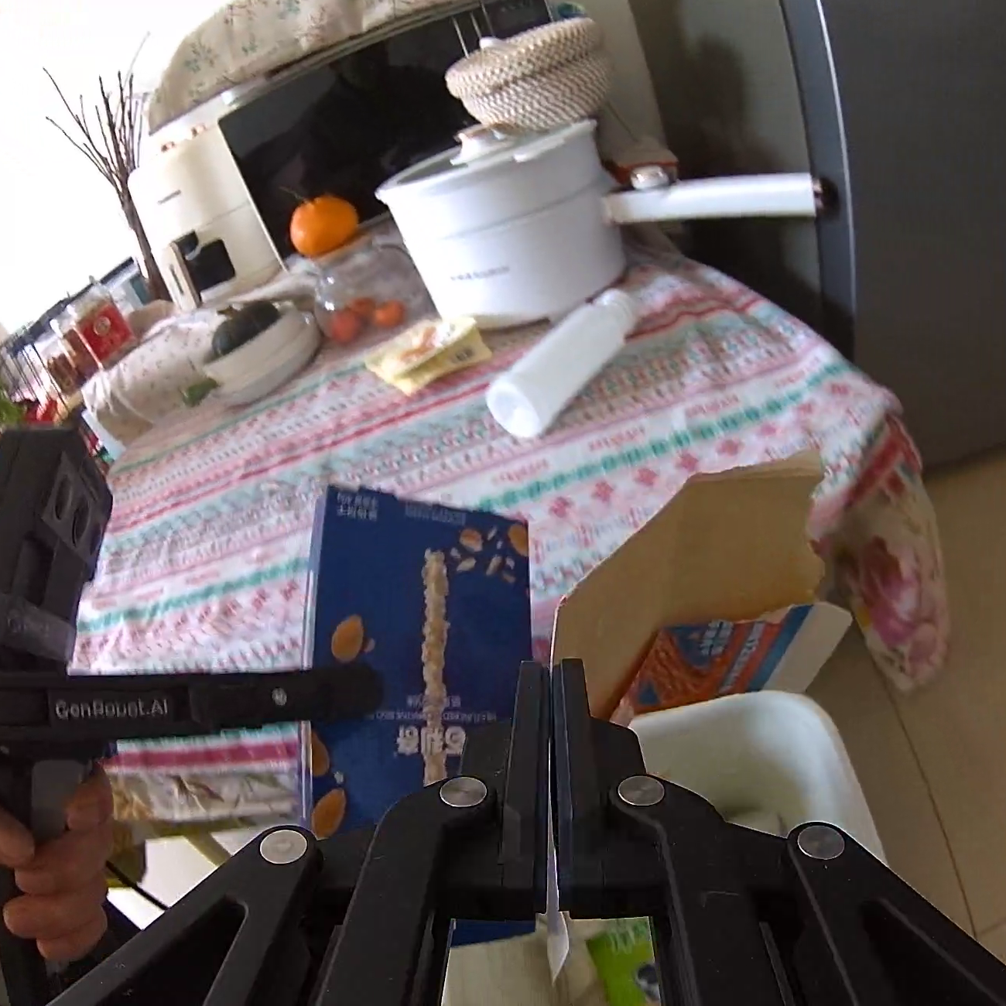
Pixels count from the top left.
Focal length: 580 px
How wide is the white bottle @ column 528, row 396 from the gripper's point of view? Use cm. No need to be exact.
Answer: Around 5 cm
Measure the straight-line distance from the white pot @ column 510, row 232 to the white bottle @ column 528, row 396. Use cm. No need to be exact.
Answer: Around 19 cm
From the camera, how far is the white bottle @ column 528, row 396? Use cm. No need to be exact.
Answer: Around 40 cm
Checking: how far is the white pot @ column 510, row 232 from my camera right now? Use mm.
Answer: Around 477 mm
